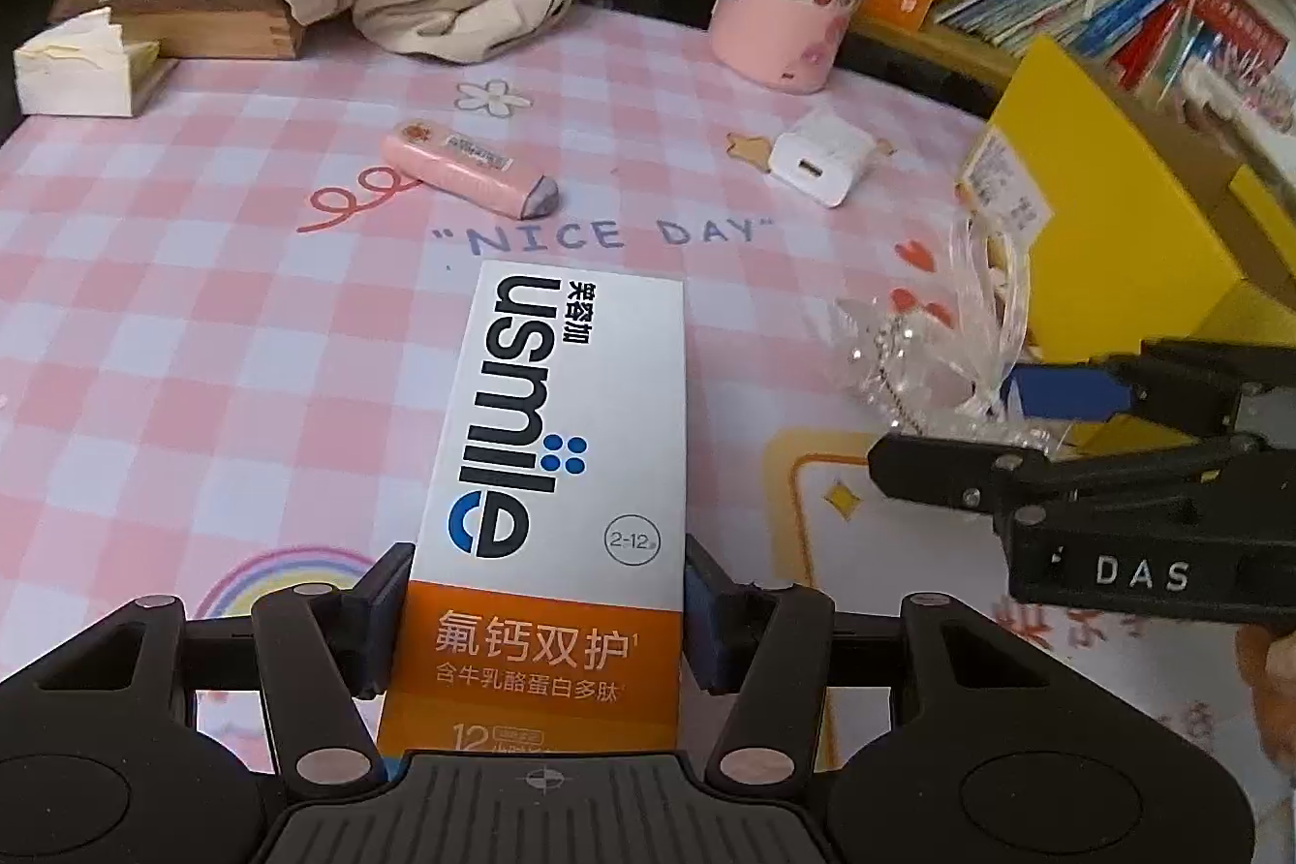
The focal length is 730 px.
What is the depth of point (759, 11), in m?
0.385
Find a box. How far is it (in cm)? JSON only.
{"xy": [538, 635], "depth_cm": 12.0}
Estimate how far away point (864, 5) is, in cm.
45.7
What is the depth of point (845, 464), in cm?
24.2
